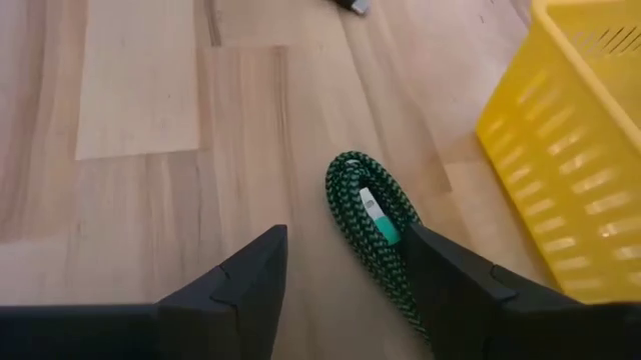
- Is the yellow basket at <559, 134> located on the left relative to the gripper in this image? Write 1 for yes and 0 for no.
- 0
